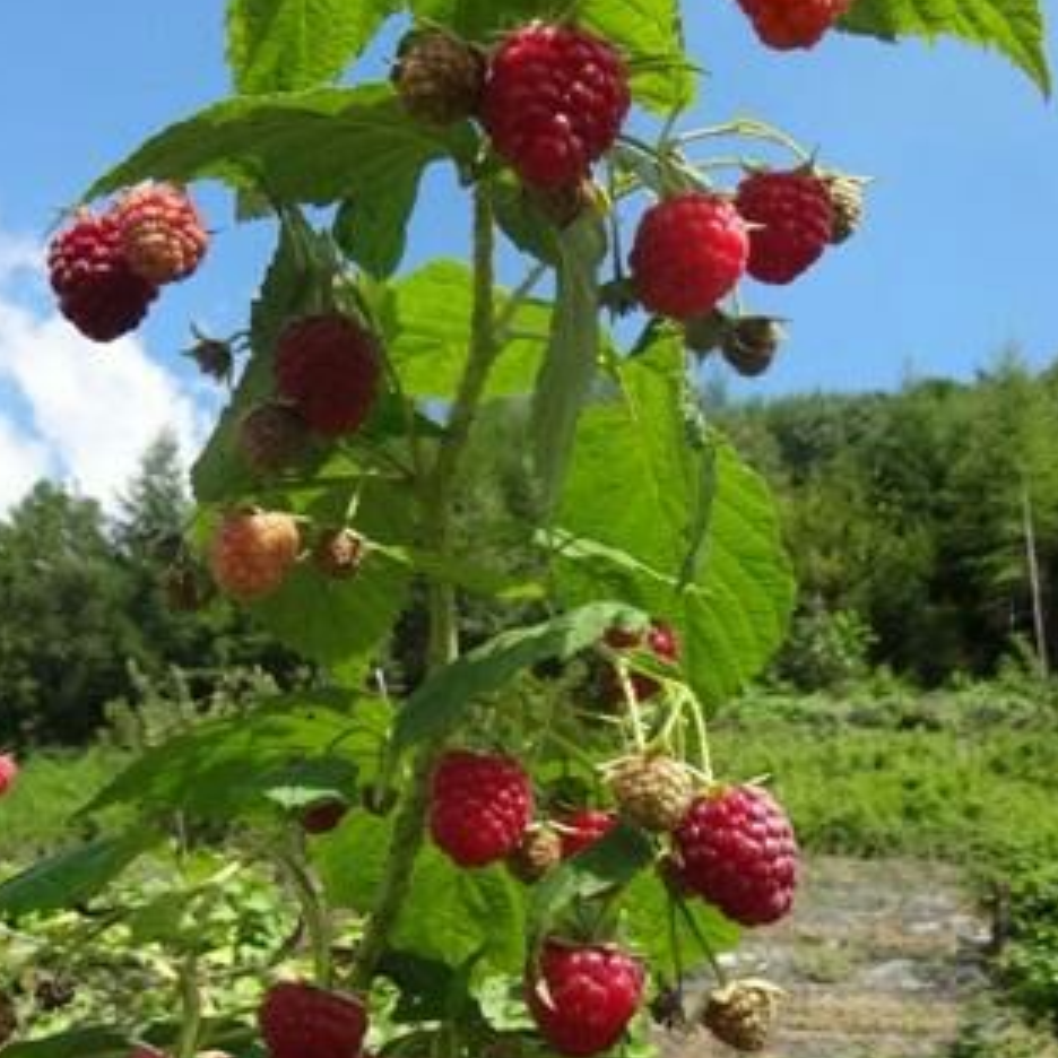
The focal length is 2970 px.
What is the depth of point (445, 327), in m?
0.491
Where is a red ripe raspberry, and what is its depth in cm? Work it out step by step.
Position in the image: (554, 103)
Edges: (540, 184), (564, 28)
Size in pixels = sqrt((564 - 540)^2 + (184 - 28)^2) = 158 px
True size: about 2.2 cm
Depth = focal length * true size / size in pixels = 2970 * 2.2 / 158 = 41.4 cm
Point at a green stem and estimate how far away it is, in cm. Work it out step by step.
Position in the image: (435, 591)
Edges: (361, 985), (483, 184)
Size in pixels = sqrt((483 - 361)^2 + (985 - 184)^2) = 810 px
True size: about 12.4 cm
Depth = focal length * true size / size in pixels = 2970 * 12.4 / 810 = 45.5 cm
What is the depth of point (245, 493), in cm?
45.7
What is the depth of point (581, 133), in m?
0.408
